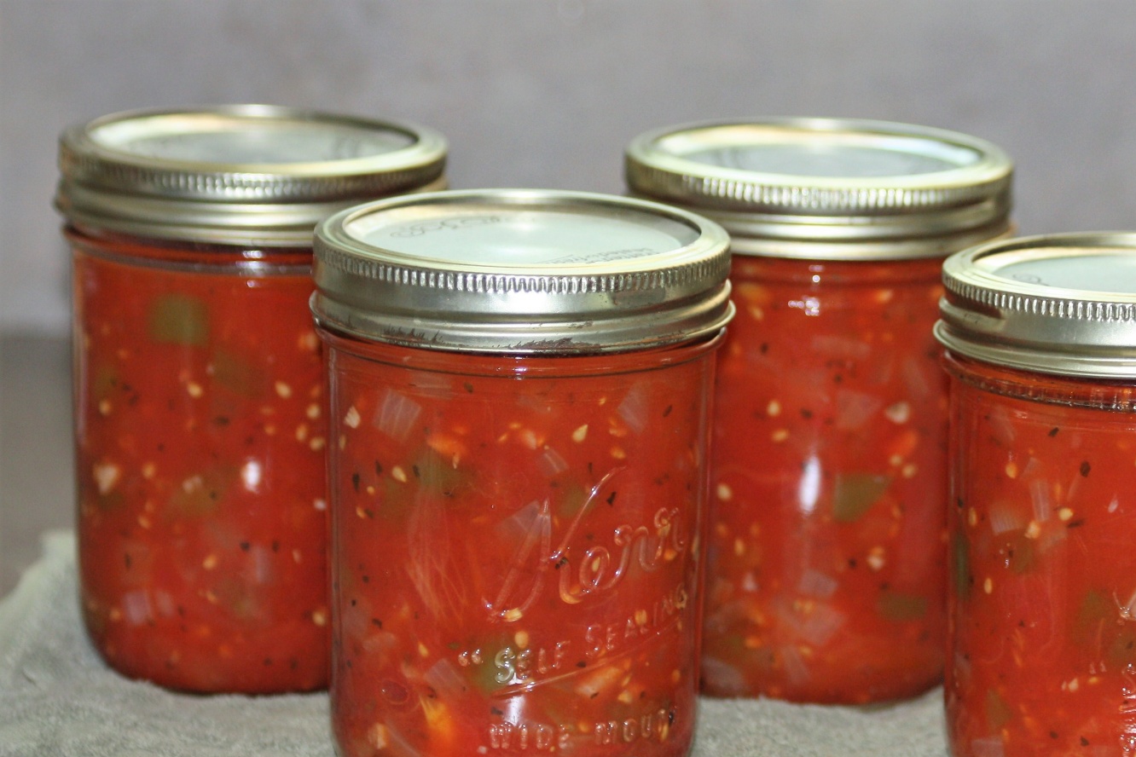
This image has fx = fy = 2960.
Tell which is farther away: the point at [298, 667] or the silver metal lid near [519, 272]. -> The point at [298, 667].
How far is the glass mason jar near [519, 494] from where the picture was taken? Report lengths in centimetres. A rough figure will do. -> 63 cm.
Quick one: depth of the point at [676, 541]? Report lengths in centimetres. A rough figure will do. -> 66 cm.
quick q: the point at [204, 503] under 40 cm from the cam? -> Nope.
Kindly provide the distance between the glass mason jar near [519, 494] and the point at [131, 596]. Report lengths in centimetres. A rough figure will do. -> 15 cm.
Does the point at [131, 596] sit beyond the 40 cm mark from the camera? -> Yep.
